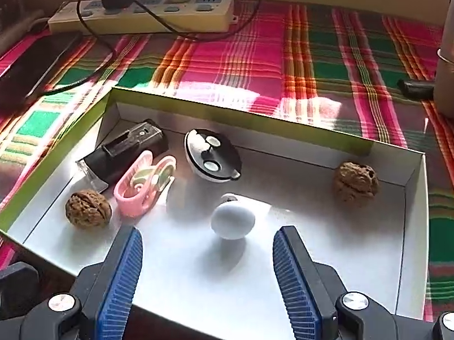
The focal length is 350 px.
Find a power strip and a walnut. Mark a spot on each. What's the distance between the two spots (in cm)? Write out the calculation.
Power strip: pixel (140, 17), depth ≈ 41.2 cm
Walnut: pixel (87, 208), depth ≈ 20.2 cm
Offset in the image plane ≈ 20.3 cm
Depth offset = 41.2 − 20.2 = 21.0 cm
Straight-line distance = √(offset in the image plane² + depth offset²) = √(20.3² + 21.0²) = 29.2 cm
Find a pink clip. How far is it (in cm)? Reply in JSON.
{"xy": [145, 185], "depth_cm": 22.0}
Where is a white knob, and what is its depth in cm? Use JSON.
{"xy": [232, 219], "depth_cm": 19.5}
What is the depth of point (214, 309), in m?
0.177
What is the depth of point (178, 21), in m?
0.407
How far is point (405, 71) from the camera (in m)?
0.336
